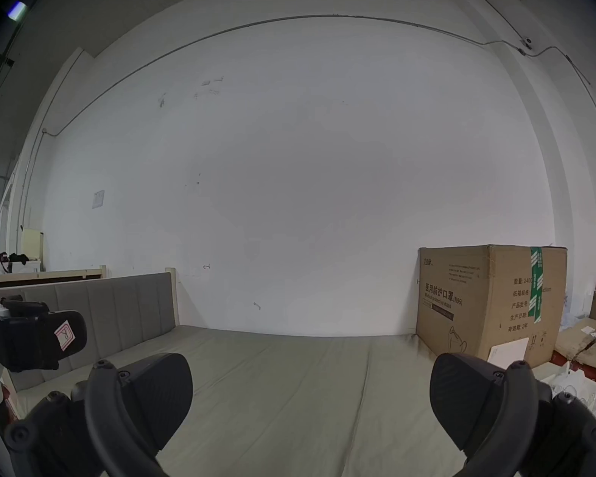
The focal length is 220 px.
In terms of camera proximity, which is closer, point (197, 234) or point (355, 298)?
point (355, 298)

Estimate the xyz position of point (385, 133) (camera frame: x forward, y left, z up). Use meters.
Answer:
(1.159, -0.530, 0.661)

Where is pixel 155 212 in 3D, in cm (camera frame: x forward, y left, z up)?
(135.1, 103.7, 20.8)

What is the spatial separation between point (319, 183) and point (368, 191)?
0.28 metres

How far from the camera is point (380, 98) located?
117.9 cm

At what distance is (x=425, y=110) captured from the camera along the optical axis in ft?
3.69

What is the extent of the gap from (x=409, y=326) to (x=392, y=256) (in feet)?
1.40

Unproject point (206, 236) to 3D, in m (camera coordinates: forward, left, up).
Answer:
(1.272, 0.573, 0.019)

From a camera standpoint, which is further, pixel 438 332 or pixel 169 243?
pixel 169 243

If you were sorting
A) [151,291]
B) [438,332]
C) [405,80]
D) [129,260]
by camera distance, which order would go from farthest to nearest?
1. [129,260]
2. [405,80]
3. [151,291]
4. [438,332]

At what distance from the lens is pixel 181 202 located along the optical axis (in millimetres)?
1320

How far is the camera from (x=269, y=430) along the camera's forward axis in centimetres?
39.9

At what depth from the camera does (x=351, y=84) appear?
47.87 inches

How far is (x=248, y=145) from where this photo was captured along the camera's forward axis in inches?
50.40

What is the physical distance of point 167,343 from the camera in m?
0.92

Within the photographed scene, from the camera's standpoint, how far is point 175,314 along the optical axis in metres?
1.24

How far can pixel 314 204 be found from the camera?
46.85 inches

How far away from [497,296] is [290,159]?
1207 mm

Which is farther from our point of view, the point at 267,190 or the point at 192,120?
the point at 192,120

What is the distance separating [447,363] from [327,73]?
1.72 metres

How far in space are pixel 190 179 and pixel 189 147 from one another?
0.26m

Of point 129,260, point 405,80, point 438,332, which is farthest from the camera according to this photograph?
point 129,260

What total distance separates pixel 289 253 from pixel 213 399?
2.700ft
